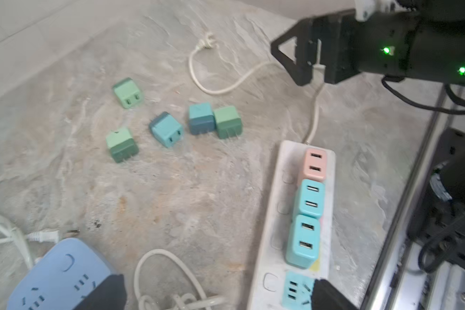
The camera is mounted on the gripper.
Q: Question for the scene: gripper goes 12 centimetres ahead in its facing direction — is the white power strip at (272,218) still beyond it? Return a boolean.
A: True
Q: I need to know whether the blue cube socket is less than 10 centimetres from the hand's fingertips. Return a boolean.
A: False
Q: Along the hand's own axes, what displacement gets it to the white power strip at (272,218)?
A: Right: 7.1 centimetres, down: 11.8 centimetres, forward: 16.8 centimetres
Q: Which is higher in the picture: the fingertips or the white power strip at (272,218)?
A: The white power strip at (272,218)
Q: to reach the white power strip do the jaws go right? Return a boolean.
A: True
